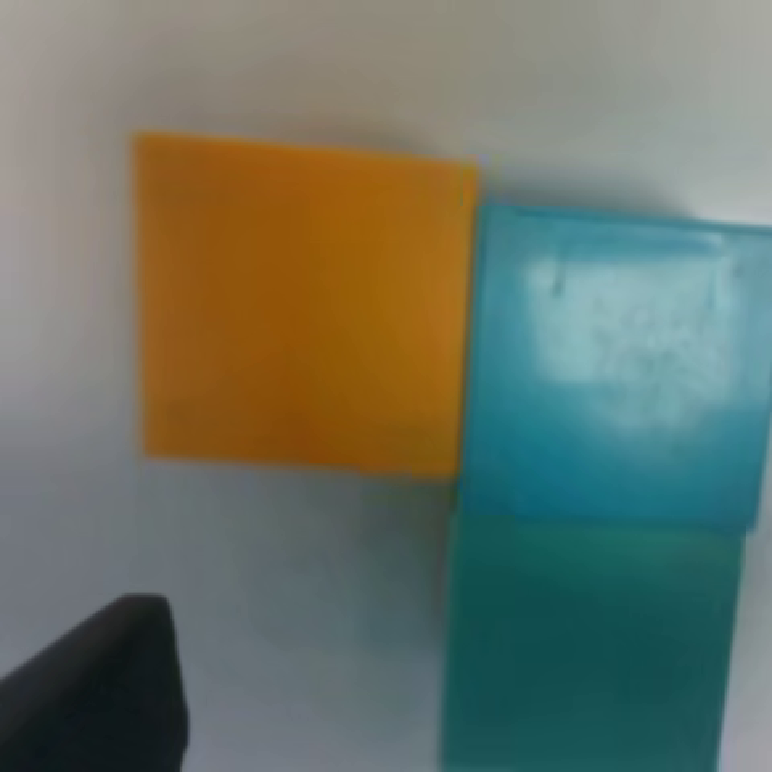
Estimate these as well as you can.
- Not the length, the width: how wide is the orange block @ 306,306?
Options: 0.8 inches | 1.5 inches
- 1.5 inches
- From the camera, how far is the orange block @ 306,306?
Options: 6.6 inches | 4.6 inches | 9.4 inches
- 4.6 inches
- What's the camera depth reading for the blue block @ 628,370?
Options: 1.7 inches | 4.9 inches | 1.0 inches | 2.8 inches
- 4.9 inches
- camera to the teal-green block @ 586,642 distance pls
Options: 5.2 inches | 12.0 inches | 7.9 inches | 18.2 inches
- 5.2 inches
